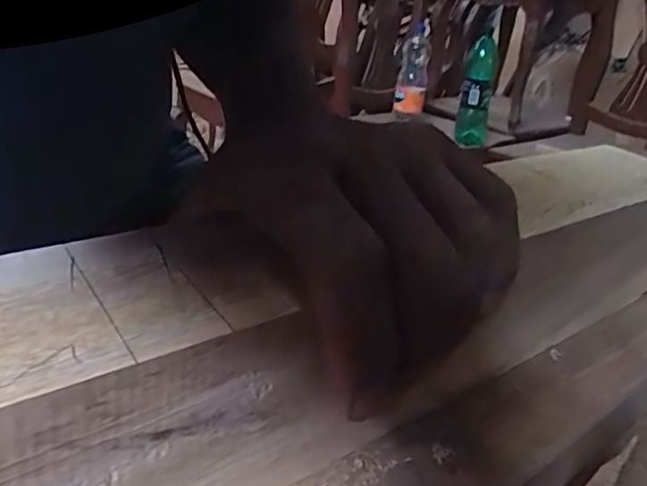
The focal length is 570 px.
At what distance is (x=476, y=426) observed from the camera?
233 mm

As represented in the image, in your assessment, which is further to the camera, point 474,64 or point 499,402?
point 474,64

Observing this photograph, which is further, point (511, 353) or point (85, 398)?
point (511, 353)

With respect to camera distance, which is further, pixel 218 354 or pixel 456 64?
pixel 456 64

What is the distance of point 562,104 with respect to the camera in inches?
90.89

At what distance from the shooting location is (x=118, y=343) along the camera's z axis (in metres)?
0.14

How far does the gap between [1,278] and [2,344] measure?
33 millimetres

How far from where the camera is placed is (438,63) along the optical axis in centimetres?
211.6

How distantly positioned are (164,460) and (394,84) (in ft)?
5.94

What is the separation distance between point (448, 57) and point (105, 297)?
2289 millimetres

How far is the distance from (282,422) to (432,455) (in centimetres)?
6.9

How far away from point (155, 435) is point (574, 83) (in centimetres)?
244.3

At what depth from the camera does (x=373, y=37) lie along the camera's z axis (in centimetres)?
192.4

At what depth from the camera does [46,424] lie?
0.13 m

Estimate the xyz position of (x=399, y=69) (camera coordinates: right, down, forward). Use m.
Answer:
(0.247, -0.562, 1.856)

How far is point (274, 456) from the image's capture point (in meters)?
0.19

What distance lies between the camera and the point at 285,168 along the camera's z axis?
0.21 m

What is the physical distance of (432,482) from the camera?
0.683 feet

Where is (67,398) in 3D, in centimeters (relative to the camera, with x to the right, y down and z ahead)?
(-5.9, 3.6, 13.2)

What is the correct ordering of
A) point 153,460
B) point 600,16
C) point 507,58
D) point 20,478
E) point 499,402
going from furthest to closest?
point 507,58 → point 600,16 → point 499,402 → point 153,460 → point 20,478

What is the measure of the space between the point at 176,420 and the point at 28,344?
0.139 ft

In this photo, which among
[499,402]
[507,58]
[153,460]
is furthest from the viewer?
[507,58]

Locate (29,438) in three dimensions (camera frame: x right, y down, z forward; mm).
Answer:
(-67, 44, 130)
